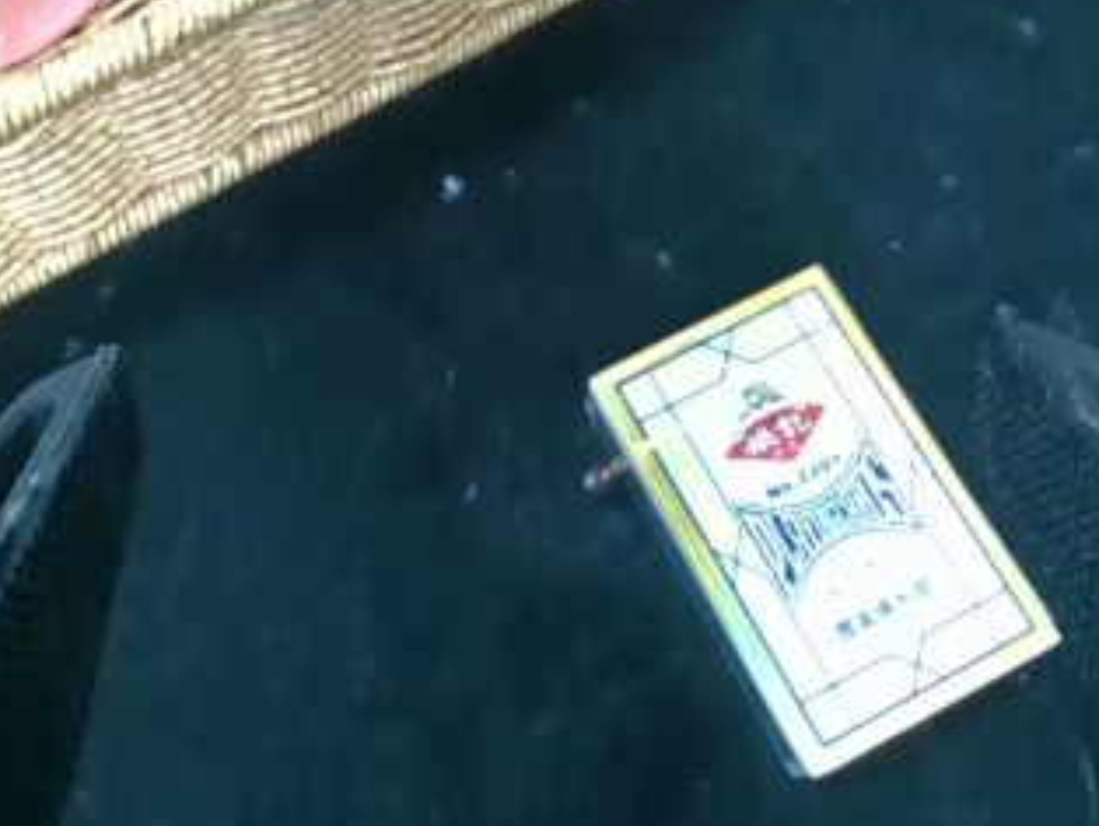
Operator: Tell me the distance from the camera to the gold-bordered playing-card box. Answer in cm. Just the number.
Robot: 23.9
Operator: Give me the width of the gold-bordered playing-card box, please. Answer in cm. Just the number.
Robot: 6.2
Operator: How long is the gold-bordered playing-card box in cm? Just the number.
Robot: 9.6
